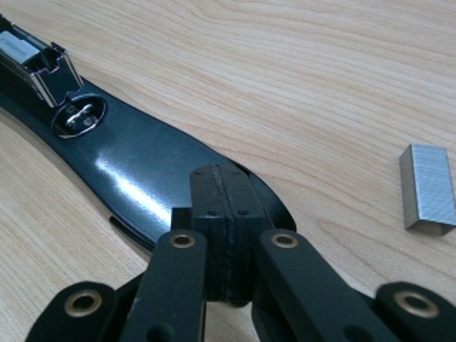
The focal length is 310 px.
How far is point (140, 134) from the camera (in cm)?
14.0
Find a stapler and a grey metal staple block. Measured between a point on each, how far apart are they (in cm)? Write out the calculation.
Stapler: at (123, 161), depth ≈ 13.3 cm
Grey metal staple block: at (429, 187), depth ≈ 11.5 cm
Gap in the image plane ≈ 11.9 cm
Depth gap = 13.3 - 11.5 = 1.8 cm
Distance = sqrt(gap in the image plane^2 + depth gap^2) = sqrt(11.9^2 + 1.8^2) = 12.0 cm
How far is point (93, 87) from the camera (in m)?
0.16
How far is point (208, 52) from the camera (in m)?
0.19
